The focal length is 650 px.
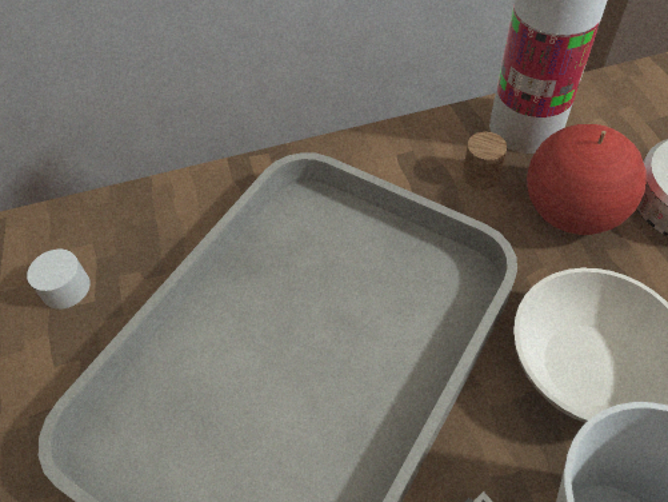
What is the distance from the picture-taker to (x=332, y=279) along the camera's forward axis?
0.460 m

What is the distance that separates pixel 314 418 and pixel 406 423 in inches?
2.22

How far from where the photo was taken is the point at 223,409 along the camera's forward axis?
0.408 m

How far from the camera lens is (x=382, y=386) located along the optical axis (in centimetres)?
41.2

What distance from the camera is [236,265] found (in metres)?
0.470

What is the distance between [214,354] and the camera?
43.0 centimetres

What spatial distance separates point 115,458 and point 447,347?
0.216 meters

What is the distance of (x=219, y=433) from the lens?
1.312 feet

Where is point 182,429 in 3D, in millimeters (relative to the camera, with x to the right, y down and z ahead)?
(-93, 109, 402)

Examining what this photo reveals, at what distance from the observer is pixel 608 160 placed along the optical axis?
423 mm

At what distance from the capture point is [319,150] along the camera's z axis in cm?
53.7

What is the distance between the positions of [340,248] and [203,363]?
0.126m

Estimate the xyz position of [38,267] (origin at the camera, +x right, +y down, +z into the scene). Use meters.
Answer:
(-0.204, 0.011, 0.450)

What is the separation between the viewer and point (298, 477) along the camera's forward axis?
15.07 inches

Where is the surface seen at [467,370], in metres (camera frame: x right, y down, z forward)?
(0.080, 0.071, 0.390)
